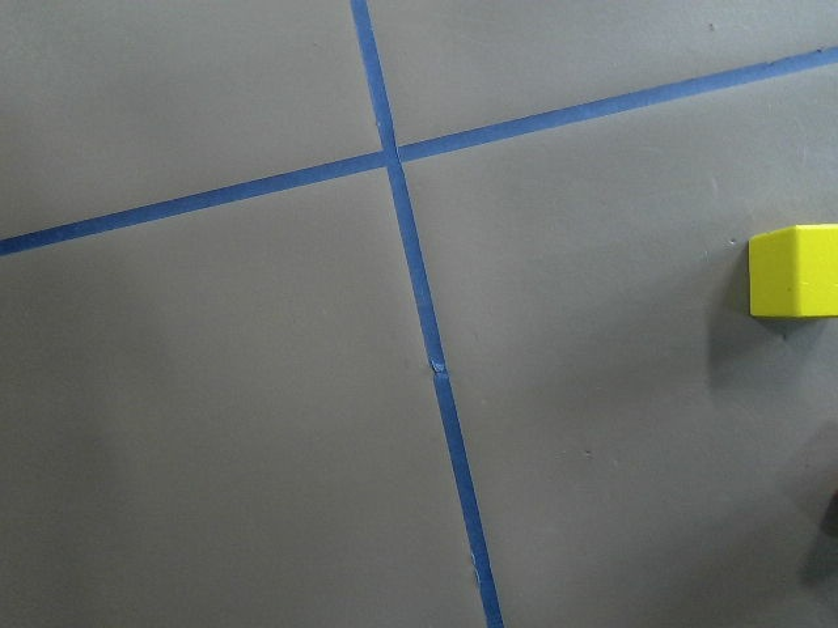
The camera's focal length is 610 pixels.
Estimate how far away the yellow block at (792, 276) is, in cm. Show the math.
True size ≈ 4.9 cm
Opposite edges: (792, 225), (792, 318)
Apparent size = 318 − 225 = 93 px
Depth = focal length × true size ÷ apparent size = 610 × 4.9 ÷ 93 = 32.1 cm
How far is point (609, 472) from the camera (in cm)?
36.7
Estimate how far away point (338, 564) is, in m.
0.372
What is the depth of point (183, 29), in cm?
37.5
